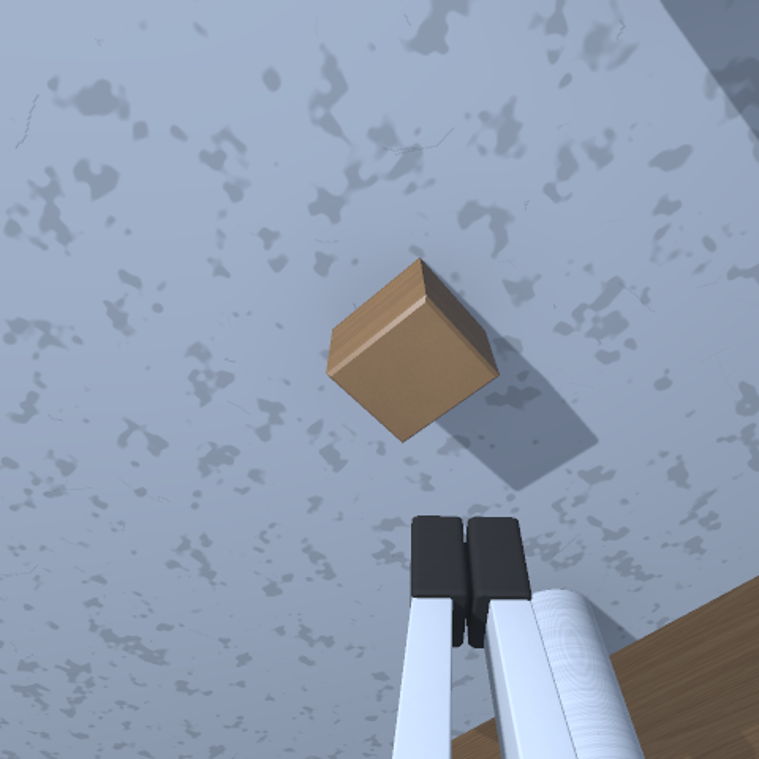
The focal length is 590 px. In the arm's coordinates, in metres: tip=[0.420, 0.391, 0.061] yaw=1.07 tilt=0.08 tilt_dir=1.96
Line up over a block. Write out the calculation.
Block: pixel (410, 353)
Spot straight below the gripper: (435, 371)
Gap right in the picture ≈ -0.006 m
Gap up in the picture ≈ 0.006 m
Picture right, in the arm's axes = (cos(yaw), sin(yaw)) = (cos(1.07), sin(1.07)) = (0.480, 0.877)
Picture up, in the arm's axes = (-sin(yaw), cos(yaw)) = (-0.877, 0.480)
Move = gap right × picture right + gap up × picture up = -0.006 × (0.480, 0.877) + 0.006 × (-0.877, 0.480) = (-0.008, -0.002) m
New position = tip + move = (0.420, 0.391) + (-0.008, -0.002) = (0.412, 0.389) m
Length of the move = √((-0.008)² + (-0.002)²) = 0.008 m
Lined up before the move (within 0.02 m)? 0.008 < 0.02, so yes
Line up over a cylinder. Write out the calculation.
Cylinder: pixel (584, 677)
Spot straight below the gripper: (435, 371)
Gap right in the picture ≈ 0.059 m
Gap up in the picture ≈ -0.126 m
Picture right, in the arm's axes = (cos(yaw), sin(yaw)) = (cos(1.07), sin(1.07)) = (0.480, 0.877)
Picture up, in the arm's axes = (-sin(yaw), cos(yaw)) = (-0.877, 0.480)
Move = gap right × picture right + gap up × picture up = 0.059 × (0.480, 0.877) + (-0.126) × (-0.877, 0.480) = (0.139, -0.009) m
New position = tip + move = (0.420, 0.391) + (0.139, -0.009) = (0.559, 0.382) m
Length of the move = √(0.139² + (-0.009)²) = 0.139 m
Lined up before the move (within 0.02 m)? 0.139 ≥ 0.02, so no
